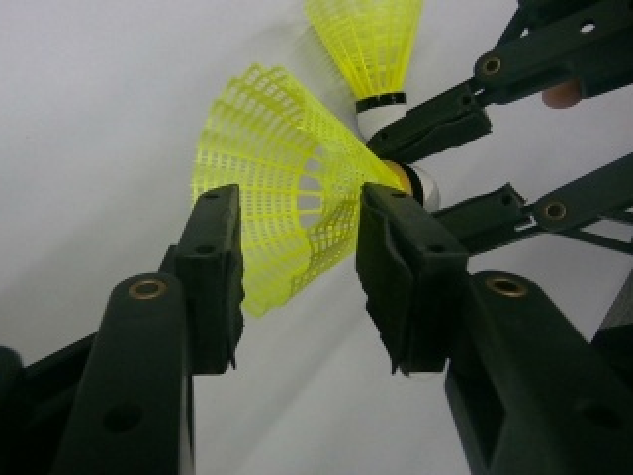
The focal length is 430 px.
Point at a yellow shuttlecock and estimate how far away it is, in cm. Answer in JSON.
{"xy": [277, 147], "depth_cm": 13.7}
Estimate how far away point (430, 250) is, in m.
0.079
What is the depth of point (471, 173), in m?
0.257
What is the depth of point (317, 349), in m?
0.212
